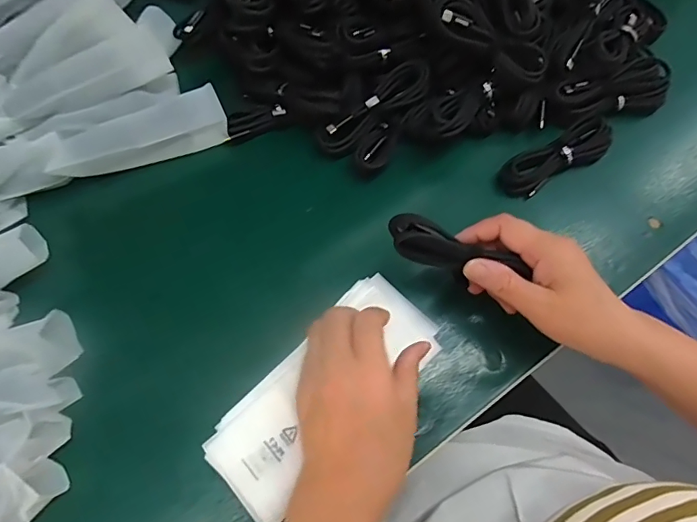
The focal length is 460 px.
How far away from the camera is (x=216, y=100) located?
1.382 feet

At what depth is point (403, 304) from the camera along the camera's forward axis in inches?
14.53

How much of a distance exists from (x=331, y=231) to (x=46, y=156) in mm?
259

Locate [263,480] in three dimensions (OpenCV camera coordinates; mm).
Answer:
(-60, 155, 321)

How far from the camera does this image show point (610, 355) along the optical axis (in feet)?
0.998

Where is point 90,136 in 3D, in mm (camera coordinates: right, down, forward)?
(-225, -109, 397)

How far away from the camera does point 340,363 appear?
0.283 m

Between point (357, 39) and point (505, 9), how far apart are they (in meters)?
0.129

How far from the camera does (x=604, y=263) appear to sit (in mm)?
396

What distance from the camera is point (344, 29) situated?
16.07 inches

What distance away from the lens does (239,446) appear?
0.332 m

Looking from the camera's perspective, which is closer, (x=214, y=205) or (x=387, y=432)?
(x=387, y=432)

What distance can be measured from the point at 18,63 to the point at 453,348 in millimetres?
467

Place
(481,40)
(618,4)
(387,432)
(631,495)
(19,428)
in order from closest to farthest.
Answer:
(631,495), (387,432), (19,428), (481,40), (618,4)

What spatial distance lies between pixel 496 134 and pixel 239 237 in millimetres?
271

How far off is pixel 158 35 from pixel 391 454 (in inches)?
16.75

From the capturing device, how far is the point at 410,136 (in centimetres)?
43.1

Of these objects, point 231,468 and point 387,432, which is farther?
point 231,468

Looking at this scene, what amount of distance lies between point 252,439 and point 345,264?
202 millimetres

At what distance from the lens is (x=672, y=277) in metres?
0.931

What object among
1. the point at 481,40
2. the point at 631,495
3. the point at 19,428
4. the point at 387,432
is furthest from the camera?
the point at 481,40

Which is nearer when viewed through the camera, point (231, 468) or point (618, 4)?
point (231, 468)

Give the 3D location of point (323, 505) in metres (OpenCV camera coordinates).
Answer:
(-0.015, 0.144, 0.269)
